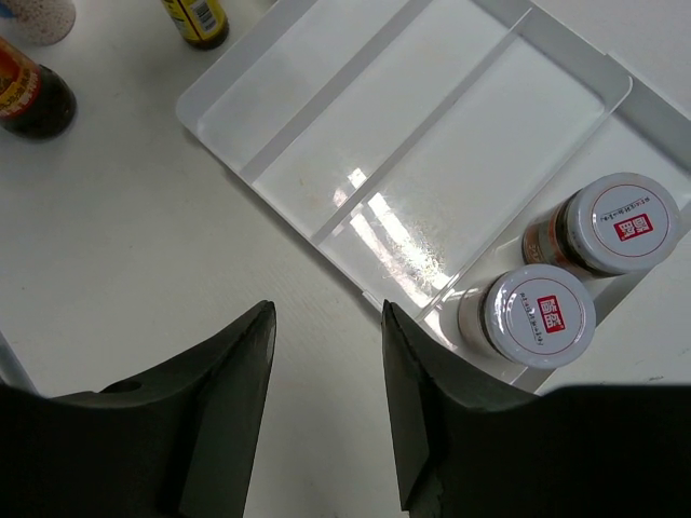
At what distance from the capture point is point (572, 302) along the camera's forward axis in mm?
244

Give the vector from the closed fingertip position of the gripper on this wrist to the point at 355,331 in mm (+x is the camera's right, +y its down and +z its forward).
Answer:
(14, 37, 195)

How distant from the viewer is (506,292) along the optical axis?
0.813ft

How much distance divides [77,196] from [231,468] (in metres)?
0.37

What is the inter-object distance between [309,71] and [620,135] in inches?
10.69

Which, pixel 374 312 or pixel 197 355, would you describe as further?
pixel 374 312

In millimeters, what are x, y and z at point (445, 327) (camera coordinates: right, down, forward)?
(80, 50, 339)

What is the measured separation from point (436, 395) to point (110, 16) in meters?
0.48

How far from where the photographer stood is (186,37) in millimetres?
374

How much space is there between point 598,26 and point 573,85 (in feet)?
0.21

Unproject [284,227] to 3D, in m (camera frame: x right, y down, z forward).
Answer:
(-0.052, -0.033, 0.360)

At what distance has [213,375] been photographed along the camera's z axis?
0.273 feet

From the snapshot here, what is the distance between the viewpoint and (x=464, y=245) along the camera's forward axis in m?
0.35

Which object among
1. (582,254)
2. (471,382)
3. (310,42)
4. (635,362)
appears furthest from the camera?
(310,42)

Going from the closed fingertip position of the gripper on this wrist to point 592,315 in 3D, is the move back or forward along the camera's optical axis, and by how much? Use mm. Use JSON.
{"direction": "forward", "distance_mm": 93}

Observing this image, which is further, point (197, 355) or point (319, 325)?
point (319, 325)

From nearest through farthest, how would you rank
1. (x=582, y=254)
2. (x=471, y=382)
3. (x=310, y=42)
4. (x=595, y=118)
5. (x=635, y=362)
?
(x=471, y=382) → (x=582, y=254) → (x=635, y=362) → (x=595, y=118) → (x=310, y=42)

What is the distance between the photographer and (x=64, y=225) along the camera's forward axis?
37.2cm

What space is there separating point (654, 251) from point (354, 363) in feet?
0.71

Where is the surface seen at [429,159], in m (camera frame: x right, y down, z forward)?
(0.070, -0.090, 0.357)

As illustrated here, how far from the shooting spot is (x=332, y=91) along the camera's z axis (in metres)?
0.36

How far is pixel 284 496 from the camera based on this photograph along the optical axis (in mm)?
330

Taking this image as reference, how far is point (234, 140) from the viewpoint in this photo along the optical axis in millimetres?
371

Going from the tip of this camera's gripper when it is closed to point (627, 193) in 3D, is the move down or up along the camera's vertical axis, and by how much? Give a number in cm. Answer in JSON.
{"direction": "up", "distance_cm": 6.0}

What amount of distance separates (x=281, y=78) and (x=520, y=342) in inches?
11.67

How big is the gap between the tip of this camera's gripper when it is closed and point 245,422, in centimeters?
5.3

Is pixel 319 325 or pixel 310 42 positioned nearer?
pixel 319 325
